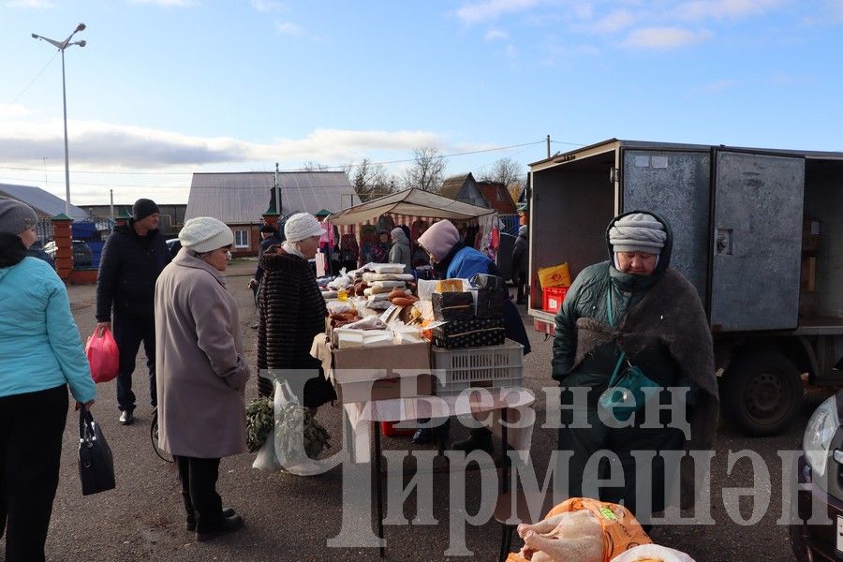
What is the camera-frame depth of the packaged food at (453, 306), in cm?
344.9
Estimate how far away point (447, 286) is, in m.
3.668
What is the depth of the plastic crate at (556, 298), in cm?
617.6
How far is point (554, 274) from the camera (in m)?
6.523
